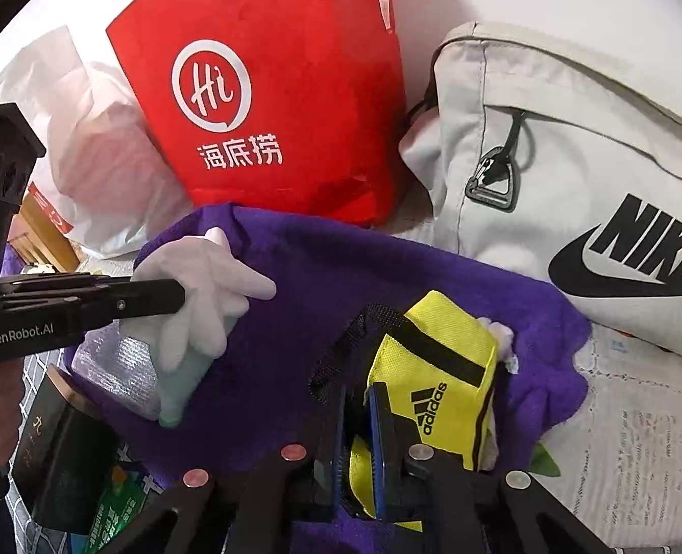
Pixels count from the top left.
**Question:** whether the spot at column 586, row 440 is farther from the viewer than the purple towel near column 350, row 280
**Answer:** no

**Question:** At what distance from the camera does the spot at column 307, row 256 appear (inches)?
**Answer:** 10.1 in

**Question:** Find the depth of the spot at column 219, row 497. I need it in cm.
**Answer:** 6.0 cm

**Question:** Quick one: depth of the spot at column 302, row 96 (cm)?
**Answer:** 18.5 cm

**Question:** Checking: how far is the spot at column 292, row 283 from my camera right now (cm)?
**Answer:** 24.6 cm

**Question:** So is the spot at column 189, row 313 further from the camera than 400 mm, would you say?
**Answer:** no

